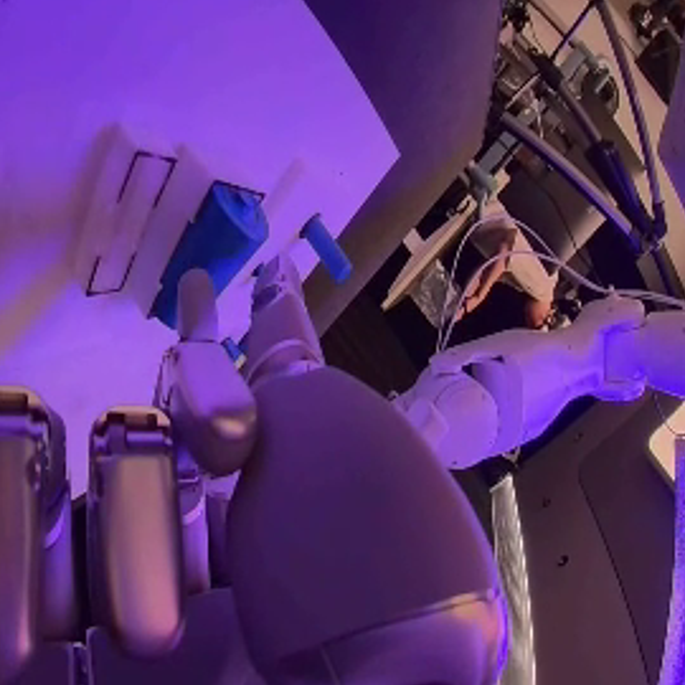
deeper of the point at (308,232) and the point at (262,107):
point at (308,232)
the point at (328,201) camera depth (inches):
10.5
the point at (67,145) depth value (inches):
2.9
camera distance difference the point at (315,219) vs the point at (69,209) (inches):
6.4
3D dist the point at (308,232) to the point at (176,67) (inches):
6.4
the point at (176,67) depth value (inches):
3.6
